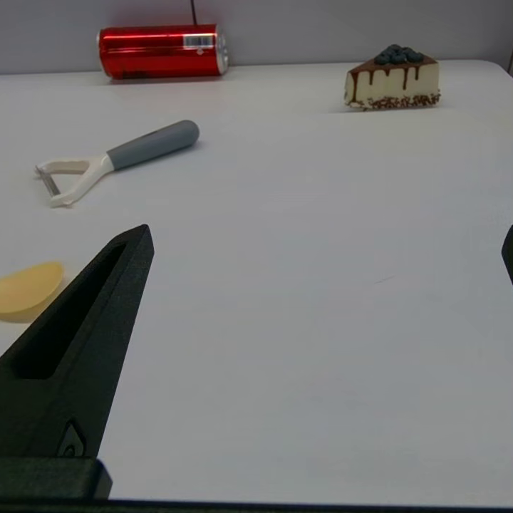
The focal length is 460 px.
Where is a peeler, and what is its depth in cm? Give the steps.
Pixel: (173, 137)
Edge pixels: (45, 187), (195, 141)
Size in the image = sqrt((195 - 45)^2 + (187 - 141)^2) = 157 px
Real size: about 13.2 cm
Distance = focal length * real size / size in the image = 460 * 13.2 / 157 = 38.7 cm
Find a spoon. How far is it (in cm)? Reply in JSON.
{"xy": [15, 293], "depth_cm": 26.5}
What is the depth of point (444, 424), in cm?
19.8
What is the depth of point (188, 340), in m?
0.241
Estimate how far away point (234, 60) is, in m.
0.619
